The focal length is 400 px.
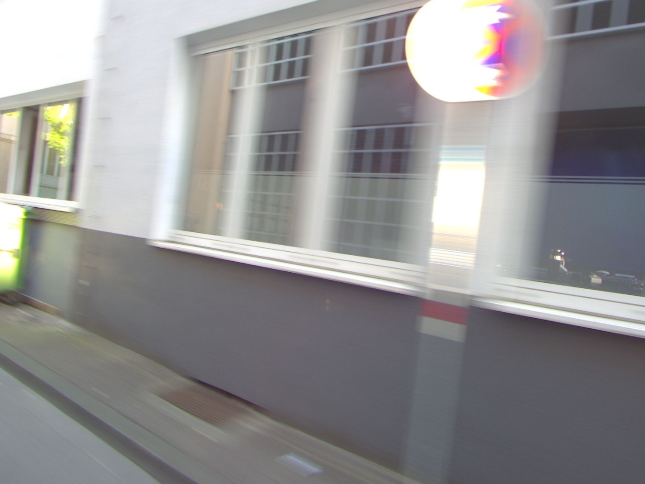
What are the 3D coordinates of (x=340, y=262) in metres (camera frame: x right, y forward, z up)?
(0.14, 3.07, -0.15)

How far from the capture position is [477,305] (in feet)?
7.61

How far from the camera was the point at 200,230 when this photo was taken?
4065 millimetres

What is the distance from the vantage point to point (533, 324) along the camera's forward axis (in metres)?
2.16

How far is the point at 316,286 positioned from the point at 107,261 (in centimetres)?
286

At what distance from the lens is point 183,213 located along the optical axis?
4.26 meters

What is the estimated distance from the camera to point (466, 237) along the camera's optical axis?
2.41 m

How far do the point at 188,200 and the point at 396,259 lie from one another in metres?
2.53

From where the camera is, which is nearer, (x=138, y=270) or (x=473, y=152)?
(x=473, y=152)

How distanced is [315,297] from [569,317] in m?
1.65

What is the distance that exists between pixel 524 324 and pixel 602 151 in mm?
1037

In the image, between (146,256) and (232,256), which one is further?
(146,256)

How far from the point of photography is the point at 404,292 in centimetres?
256

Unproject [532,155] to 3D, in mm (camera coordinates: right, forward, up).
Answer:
(1268, 2364, 502)

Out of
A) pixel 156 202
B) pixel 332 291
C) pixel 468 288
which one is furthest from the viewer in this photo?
pixel 156 202

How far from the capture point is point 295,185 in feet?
25.3

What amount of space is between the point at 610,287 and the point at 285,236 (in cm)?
1018

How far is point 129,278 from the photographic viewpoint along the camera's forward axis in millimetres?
4294

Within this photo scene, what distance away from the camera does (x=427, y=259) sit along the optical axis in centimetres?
253

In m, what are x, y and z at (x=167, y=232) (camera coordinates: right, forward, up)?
(-1.62, 4.26, 0.09)

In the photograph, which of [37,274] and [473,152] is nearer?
[473,152]

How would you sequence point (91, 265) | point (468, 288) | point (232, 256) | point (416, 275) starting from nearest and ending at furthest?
point (468, 288) → point (416, 275) → point (232, 256) → point (91, 265)

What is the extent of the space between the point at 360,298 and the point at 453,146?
115cm
